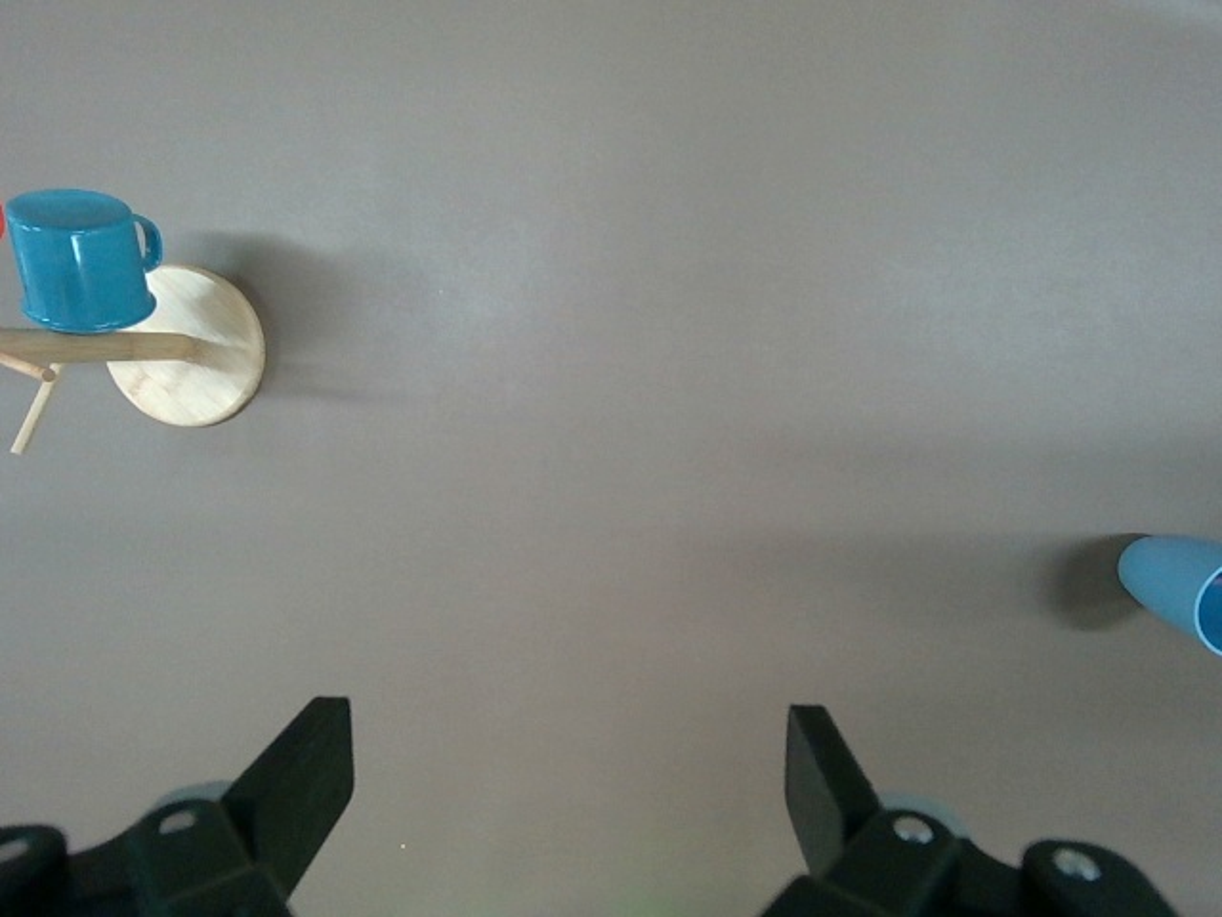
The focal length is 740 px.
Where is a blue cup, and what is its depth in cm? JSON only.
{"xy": [83, 258], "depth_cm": 45.3}
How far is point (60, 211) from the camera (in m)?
0.449
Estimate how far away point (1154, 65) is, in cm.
55.9
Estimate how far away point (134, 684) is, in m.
0.664
